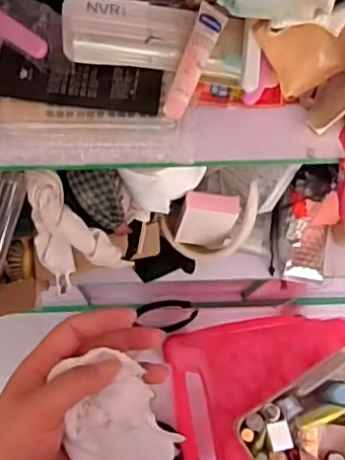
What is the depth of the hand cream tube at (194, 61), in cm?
57.1
